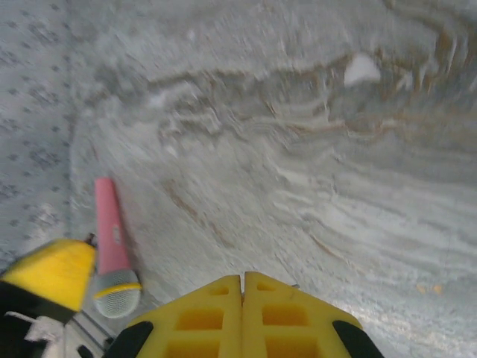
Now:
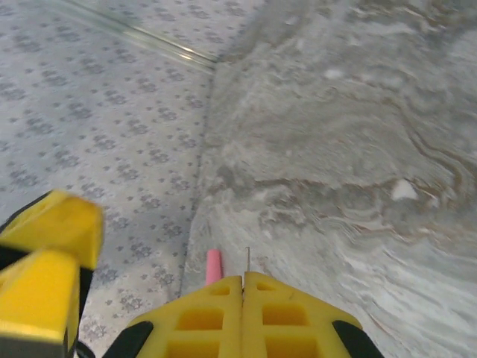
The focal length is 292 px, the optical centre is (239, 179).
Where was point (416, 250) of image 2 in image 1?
[377, 151]
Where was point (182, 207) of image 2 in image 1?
[55, 129]
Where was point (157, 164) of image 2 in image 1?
[2, 68]
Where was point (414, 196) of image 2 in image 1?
[377, 75]
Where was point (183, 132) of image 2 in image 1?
[34, 19]
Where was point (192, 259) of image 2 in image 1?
[78, 193]
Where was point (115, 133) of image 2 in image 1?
out of view
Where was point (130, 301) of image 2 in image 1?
[0, 255]
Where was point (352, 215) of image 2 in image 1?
[287, 112]
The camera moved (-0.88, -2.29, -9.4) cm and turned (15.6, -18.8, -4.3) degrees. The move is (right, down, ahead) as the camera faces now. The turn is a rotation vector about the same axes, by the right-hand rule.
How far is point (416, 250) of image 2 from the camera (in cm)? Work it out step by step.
Same point in image 1: (377, 151)
Lens distortion: small
With the camera's turn undone = (377, 151) rotated by (-15.6, 18.8, 4.3) degrees = (526, 253)
Shift in x = 526 - 416 = 110 px
Pixels from centre = 526 - 239 = 287 px
Depth = (focal length · move right - pixels from centre · move ahead) / shift = (292 · (-0.88) - 287 · (-9.4)) / 110 = (-256.96 - (-2697.8)) / 110 = 2440.84 / 110 = 22.2 cm
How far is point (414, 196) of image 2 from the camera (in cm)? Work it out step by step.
Same point in image 1: (377, 75)
Lens distortion: small
With the camera's turn undone = (377, 75) rotated by (-15.6, 18.8, 4.3) degrees = (514, 161)
Shift in x = 514 - 414 = 100 px
Pixels from centre = 514 - 239 = 275 px
Depth = (focal length · move right - pixels from centre · move ahead) / shift = (292 · (-0.88) - 275 · (-9.4)) / 100 = (-256.96 - (-2585)) / 100 = 2328.04 / 100 = 23.3 cm
